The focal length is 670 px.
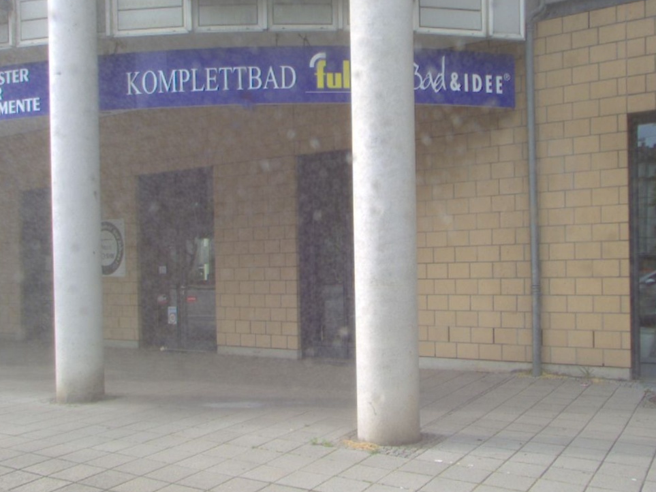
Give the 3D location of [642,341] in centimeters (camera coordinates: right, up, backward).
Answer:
(377, -110, -802)

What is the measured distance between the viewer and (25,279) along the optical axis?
13.7m

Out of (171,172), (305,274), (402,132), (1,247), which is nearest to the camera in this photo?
(402,132)

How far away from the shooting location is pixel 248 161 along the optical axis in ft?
34.6

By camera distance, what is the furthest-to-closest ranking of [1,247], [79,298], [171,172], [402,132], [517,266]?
[1,247] > [171,172] > [517,266] > [79,298] > [402,132]

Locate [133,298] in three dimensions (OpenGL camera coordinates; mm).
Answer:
(-3479, -907, -11879)

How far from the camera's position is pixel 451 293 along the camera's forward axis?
8.79 m

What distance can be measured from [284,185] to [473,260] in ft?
10.3

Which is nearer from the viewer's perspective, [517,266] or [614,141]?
[614,141]

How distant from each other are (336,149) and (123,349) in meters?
5.16

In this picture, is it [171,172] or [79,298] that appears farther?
[171,172]

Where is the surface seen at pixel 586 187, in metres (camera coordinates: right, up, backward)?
(3.04, 0.66, -7.94)

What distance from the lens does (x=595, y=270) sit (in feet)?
25.8

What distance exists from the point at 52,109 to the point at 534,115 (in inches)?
218

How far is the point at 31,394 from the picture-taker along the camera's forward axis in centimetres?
749

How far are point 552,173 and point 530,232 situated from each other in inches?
29.0

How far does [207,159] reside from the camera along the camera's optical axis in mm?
10979

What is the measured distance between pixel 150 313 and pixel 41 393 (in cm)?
455

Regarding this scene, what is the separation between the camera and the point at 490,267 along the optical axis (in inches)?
335

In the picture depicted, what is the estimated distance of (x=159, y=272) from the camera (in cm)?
1210

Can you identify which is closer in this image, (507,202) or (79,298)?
(79,298)

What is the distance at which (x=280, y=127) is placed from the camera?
1022 cm

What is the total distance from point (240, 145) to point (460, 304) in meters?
4.30
